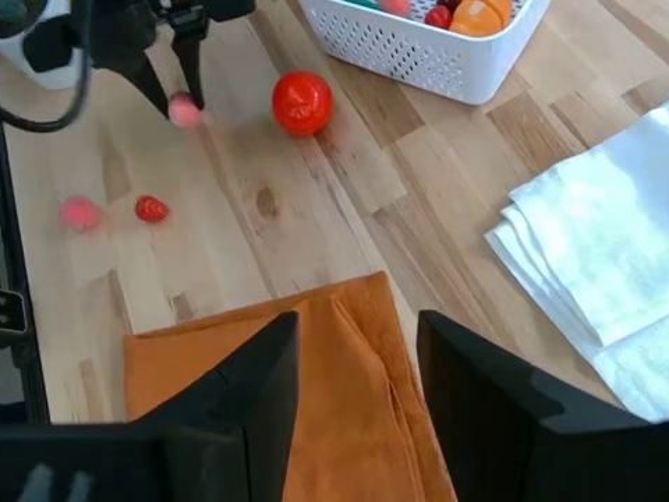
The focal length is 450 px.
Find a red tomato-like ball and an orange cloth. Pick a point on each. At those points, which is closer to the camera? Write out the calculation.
Red tomato-like ball: pixel (303, 92), depth ≈ 38.2 cm
Orange cloth: pixel (364, 458), depth ≈ 30.6 cm
Comparison: 30.6 < 38.2
Closer to the camera: orange cloth
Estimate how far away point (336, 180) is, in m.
0.39
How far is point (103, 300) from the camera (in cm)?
41.3
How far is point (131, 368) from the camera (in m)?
0.37
